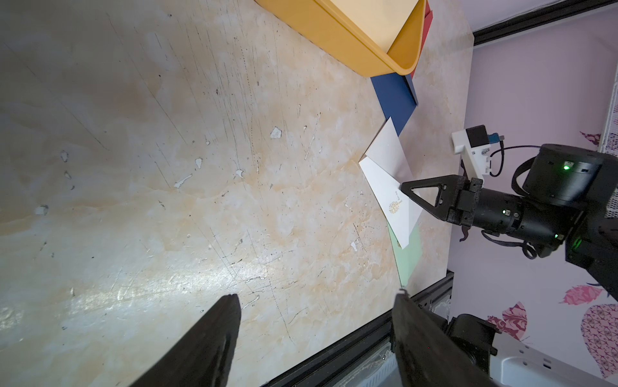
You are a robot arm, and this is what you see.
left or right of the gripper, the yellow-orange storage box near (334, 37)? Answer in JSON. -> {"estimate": "right"}
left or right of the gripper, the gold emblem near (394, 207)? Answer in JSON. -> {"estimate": "right"}
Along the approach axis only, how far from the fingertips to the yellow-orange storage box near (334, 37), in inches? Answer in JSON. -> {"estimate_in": 7.8}
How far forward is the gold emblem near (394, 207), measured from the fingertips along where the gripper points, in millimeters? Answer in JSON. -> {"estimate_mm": 289}
